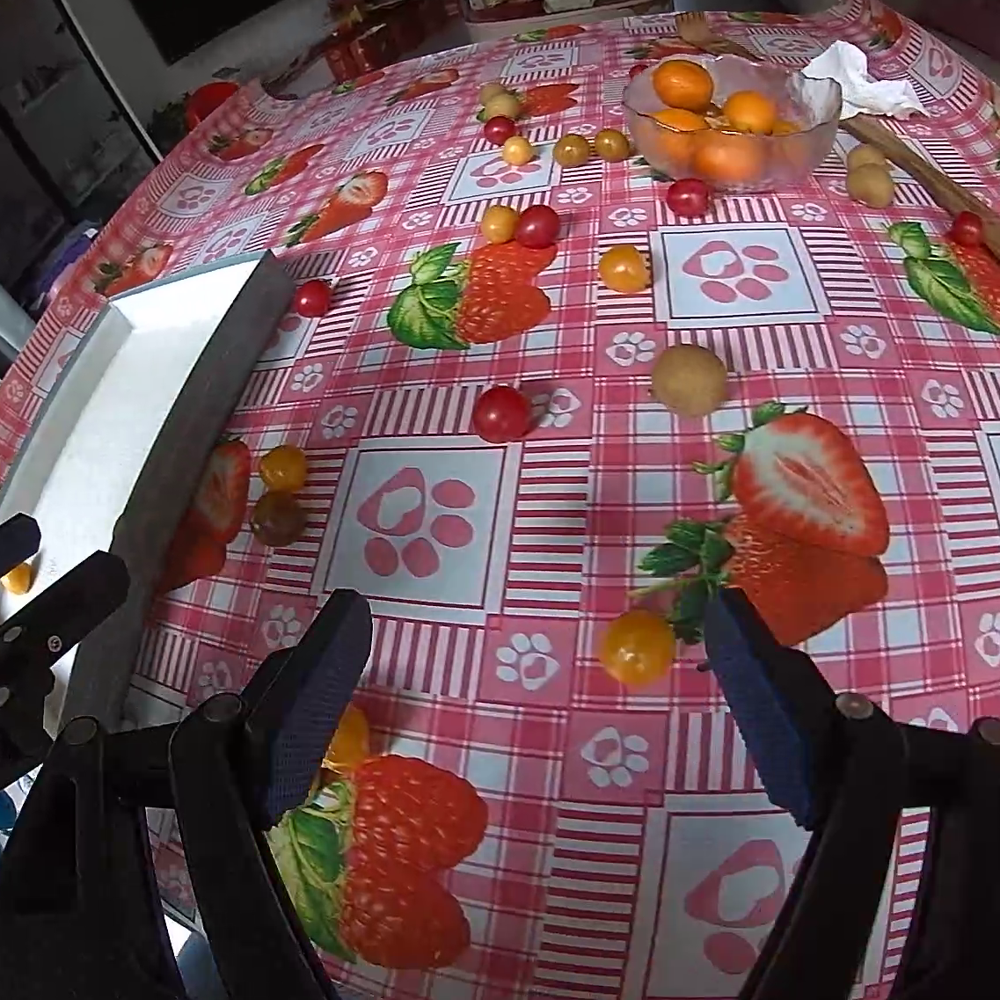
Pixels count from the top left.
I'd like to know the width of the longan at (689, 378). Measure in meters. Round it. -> Probably around 0.03 meters.
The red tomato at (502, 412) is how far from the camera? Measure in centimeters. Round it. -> 19 centimeters.
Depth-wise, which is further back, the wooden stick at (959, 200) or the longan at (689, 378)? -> The wooden stick is more distant.
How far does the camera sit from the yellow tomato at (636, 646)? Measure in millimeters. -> 136 millimeters, roughly.
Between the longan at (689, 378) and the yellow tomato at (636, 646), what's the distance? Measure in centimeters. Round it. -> They're about 9 centimeters apart.
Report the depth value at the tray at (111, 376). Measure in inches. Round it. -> Roughly 12 inches from the viewpoint.
